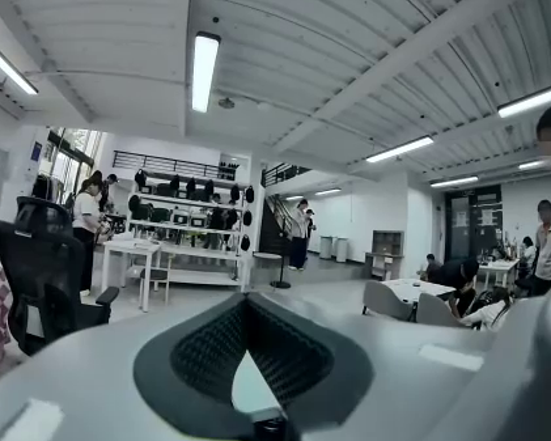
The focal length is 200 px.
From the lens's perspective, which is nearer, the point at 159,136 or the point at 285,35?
the point at 285,35

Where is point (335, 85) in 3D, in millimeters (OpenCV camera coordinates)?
(765, -1584, 2026)

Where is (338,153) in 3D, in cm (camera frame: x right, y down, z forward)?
(140.1, -143.4, 412.5)

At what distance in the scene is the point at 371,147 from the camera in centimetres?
359.9

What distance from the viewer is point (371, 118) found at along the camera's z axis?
2.619 metres

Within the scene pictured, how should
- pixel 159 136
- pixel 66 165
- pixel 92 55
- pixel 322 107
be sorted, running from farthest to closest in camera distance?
pixel 66 165
pixel 159 136
pixel 322 107
pixel 92 55

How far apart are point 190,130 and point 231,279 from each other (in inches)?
115.34

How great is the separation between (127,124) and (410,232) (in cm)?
652.1

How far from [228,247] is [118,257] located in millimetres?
1945

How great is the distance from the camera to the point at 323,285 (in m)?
4.141

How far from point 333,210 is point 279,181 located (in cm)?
194.5

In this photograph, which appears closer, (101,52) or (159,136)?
(101,52)

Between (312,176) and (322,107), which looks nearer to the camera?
(322,107)

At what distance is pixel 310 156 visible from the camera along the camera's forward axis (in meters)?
4.320

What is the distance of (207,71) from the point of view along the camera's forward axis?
139.7 centimetres

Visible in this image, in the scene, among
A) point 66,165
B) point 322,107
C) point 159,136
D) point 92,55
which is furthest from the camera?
point 66,165

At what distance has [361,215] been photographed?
5313 millimetres

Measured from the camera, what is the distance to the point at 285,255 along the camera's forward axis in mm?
4226

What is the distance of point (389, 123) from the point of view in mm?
2685

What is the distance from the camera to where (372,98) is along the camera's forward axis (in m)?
2.160

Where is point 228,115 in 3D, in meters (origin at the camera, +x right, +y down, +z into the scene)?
(-0.735, -1.691, 2.842)

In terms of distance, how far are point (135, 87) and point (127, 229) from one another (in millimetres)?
2073

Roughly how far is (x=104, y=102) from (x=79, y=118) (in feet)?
2.097
